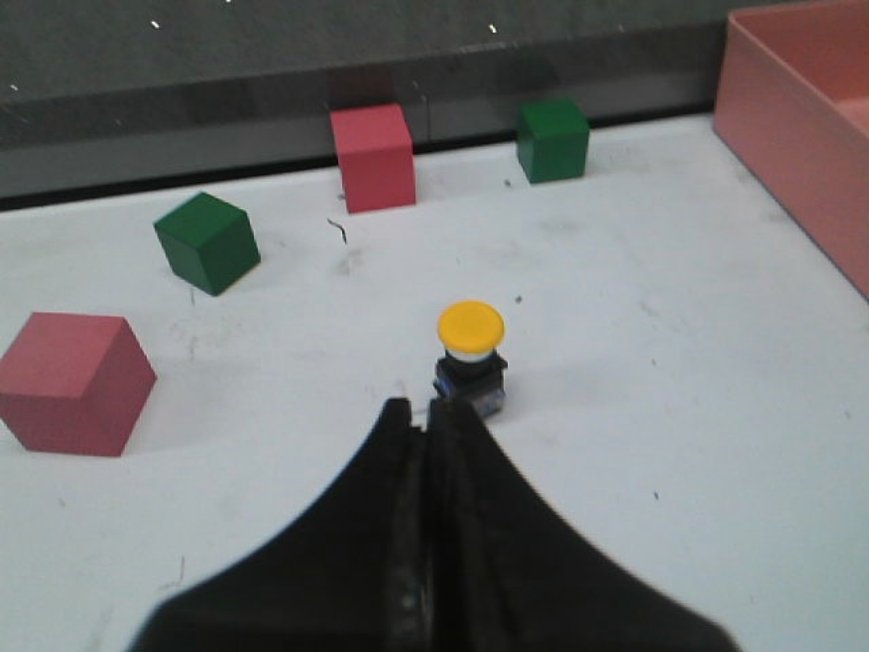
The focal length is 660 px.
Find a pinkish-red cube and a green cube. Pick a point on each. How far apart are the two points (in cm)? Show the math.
Pinkish-red cube: at (76, 374), depth ≈ 37.3 cm
Green cube: at (207, 237), depth ≈ 46.9 cm
Offset across the image ≈ 9.3 cm
Depth offset = 46.9 − 37.3 = 9.6 cm
Total distance = √(offset across the image² + depth offset²) = √(9.3² + 9.6²) = 13.4 cm
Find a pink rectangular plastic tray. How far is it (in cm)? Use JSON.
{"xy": [792, 109], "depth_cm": 50.6}
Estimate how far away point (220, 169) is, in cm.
59.6
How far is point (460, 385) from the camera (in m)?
0.39
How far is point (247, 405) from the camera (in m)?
0.43
